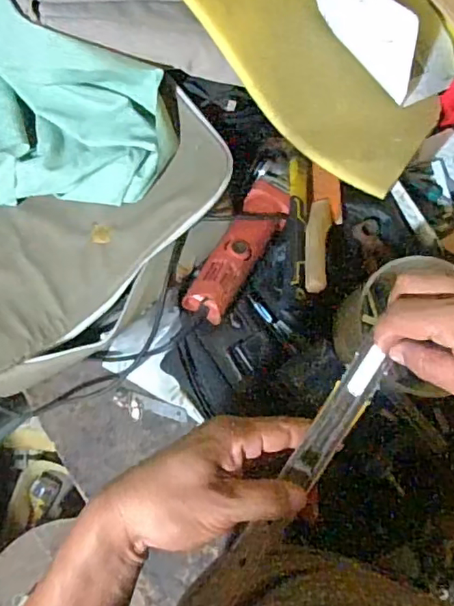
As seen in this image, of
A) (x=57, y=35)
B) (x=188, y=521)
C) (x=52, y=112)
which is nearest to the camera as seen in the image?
(x=188, y=521)

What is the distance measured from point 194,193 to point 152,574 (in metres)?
0.47

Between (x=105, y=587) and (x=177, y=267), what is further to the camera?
(x=177, y=267)

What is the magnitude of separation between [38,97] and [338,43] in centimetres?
41.1

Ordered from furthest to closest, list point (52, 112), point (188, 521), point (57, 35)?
point (52, 112) > point (57, 35) > point (188, 521)

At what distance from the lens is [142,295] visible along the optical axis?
26.64 inches

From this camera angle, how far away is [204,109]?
0.72 metres

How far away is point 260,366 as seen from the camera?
686 mm

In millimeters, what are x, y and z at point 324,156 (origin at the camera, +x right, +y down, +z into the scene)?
(125, -189, 680)

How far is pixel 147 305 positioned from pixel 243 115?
11.54 inches

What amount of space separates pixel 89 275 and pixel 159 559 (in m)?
0.36

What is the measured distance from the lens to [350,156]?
68.7 cm

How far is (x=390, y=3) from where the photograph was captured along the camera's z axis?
2.132 feet

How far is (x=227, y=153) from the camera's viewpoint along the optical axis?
0.69 meters

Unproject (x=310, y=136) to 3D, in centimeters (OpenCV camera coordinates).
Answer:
(10.6, -21.3, 67.6)

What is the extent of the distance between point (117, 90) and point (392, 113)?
1.195 ft

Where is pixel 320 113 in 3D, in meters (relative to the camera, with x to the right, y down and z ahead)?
(0.121, -0.245, 0.683)

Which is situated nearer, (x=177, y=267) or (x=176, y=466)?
(x=176, y=466)

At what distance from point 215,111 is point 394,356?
49.5 cm

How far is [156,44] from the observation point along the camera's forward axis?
2.174ft

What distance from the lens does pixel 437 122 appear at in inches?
29.18

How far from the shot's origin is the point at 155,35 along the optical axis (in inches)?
25.90

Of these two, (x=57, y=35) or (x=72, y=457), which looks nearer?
(x=57, y=35)
